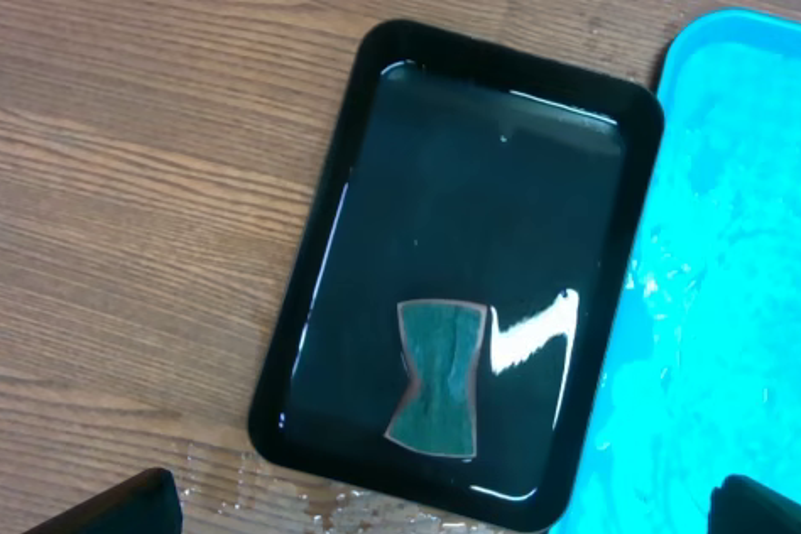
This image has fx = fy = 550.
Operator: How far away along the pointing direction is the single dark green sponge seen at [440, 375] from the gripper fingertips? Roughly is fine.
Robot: 20 centimeters
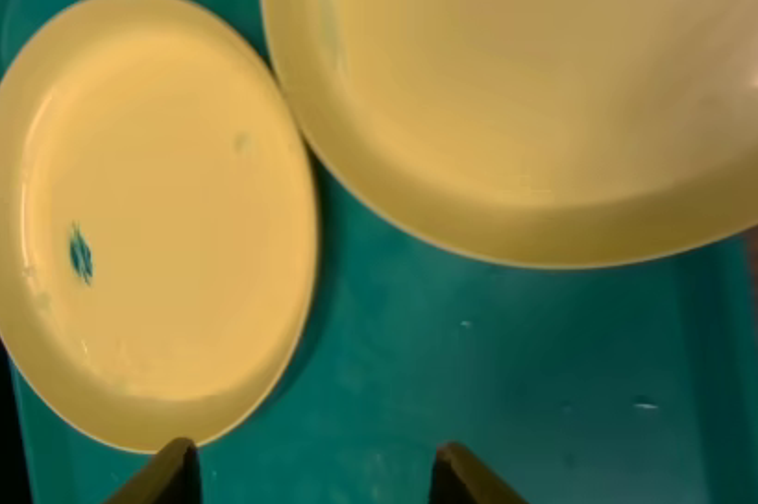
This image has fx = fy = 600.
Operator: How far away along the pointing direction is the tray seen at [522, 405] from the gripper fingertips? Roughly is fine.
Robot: 9 centimeters
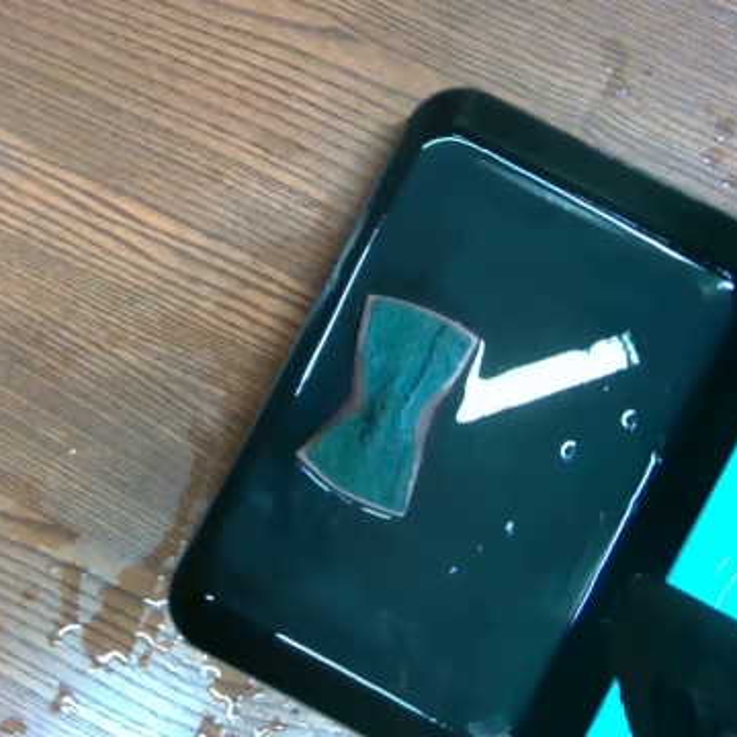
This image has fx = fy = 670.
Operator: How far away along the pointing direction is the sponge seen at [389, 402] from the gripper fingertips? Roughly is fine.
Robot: 19 centimeters
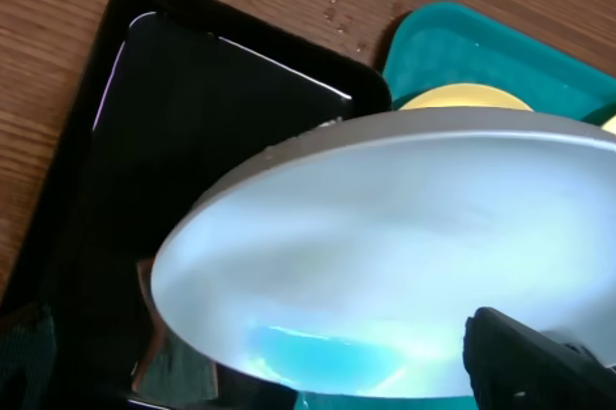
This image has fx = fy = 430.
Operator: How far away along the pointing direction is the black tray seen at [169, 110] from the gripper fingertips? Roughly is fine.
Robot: 20 centimeters
